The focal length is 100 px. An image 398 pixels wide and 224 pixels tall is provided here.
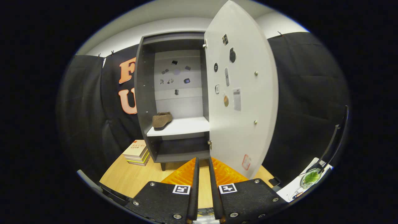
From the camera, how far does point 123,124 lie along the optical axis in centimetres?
63.0
